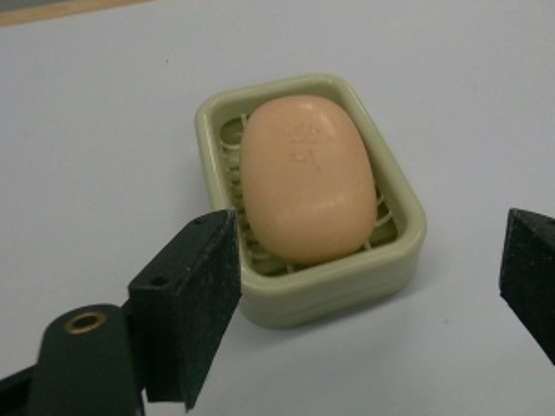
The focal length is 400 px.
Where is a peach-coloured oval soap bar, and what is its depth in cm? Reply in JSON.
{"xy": [305, 170], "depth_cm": 16.3}
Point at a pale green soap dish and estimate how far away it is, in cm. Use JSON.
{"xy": [293, 292], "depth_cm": 14.9}
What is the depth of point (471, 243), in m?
0.196
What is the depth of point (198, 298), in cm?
7.5
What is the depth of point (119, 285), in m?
0.183
